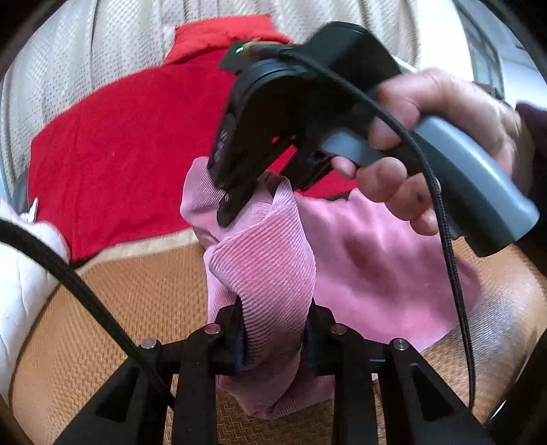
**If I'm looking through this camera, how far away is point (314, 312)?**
roughly 9.8 cm

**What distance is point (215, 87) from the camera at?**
roughly 42.7 cm

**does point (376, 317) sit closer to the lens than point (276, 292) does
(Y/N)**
N

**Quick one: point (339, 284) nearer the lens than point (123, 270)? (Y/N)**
Y

